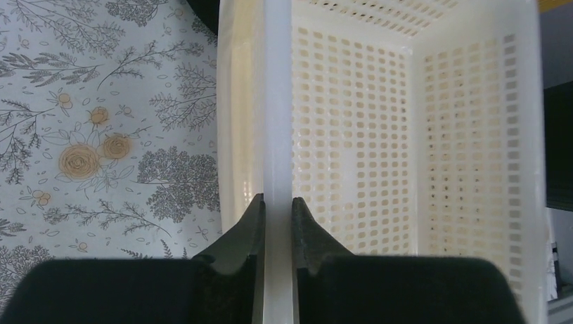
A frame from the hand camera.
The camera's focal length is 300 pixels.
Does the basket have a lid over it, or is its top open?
Its top is open, with no lid over it.
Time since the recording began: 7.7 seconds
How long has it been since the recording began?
It has been 7.7 seconds since the recording began.
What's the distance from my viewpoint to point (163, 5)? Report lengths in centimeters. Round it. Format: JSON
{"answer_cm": 36}
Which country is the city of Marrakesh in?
Morocco
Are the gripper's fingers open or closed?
Nearly closed, around the rim
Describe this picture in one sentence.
A black gripper is at the edge of a white plastic basket with small holes in its sides, beside a surface covered in a floral and leaf pattern.
